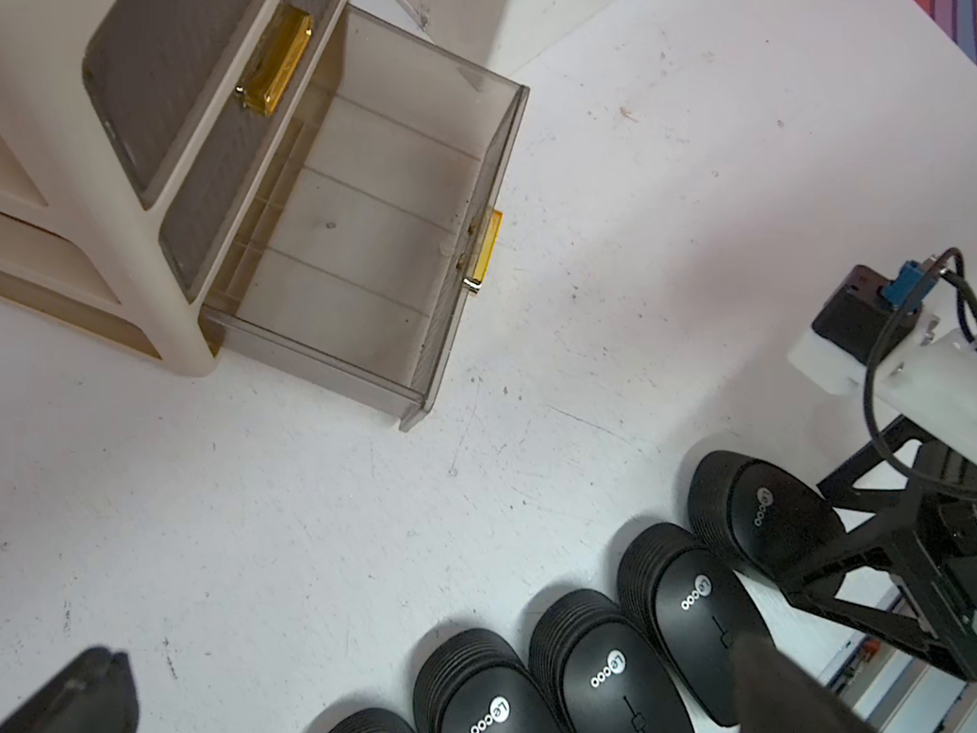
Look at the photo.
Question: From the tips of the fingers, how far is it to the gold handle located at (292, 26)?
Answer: About 24.1 cm.

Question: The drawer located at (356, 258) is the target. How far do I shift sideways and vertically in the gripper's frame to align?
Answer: Left: 4.0 cm, down: 4.9 cm.

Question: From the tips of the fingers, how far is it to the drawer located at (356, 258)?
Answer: About 30.1 cm.

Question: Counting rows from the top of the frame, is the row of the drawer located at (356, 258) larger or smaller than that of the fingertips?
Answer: Smaller.

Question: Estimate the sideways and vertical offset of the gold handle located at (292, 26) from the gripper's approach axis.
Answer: Left: 5.3 cm, up: 7.4 cm.

